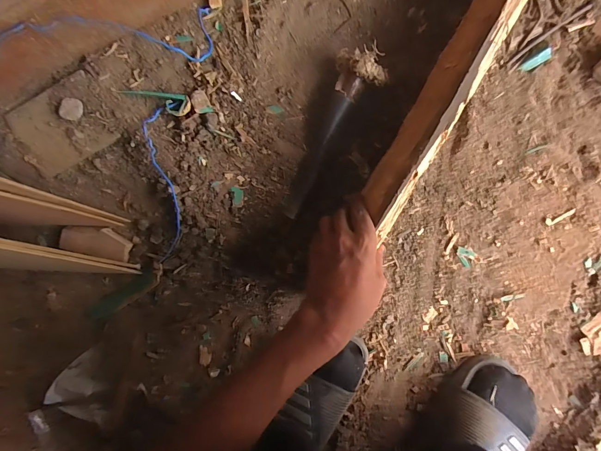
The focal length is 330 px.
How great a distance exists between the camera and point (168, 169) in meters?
0.401

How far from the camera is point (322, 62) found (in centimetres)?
41.6

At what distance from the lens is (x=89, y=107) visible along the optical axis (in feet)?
1.282

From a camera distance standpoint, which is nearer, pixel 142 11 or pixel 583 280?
pixel 142 11

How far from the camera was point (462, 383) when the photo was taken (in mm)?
445

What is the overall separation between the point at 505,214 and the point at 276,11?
38.5 centimetres

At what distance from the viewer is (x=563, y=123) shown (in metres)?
0.424

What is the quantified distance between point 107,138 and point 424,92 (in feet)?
1.247

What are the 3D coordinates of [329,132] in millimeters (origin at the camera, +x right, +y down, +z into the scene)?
(36, -114, 408)

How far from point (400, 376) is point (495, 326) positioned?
0.478ft

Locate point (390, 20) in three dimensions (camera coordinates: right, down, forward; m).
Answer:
(0.111, -0.253, 0.410)

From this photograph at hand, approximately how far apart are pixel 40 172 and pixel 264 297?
32.3 centimetres

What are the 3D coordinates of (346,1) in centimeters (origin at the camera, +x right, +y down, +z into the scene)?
(5.6, -27.1, 40.2)

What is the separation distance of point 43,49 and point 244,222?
0.293 metres

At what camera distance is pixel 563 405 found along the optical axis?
0.458 m

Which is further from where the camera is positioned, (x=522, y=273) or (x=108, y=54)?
(x=522, y=273)

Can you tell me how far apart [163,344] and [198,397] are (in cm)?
9.0

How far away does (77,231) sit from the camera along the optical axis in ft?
1.367

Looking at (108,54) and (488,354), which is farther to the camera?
(488,354)

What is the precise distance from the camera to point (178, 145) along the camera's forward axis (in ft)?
1.314

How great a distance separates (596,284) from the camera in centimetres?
43.9
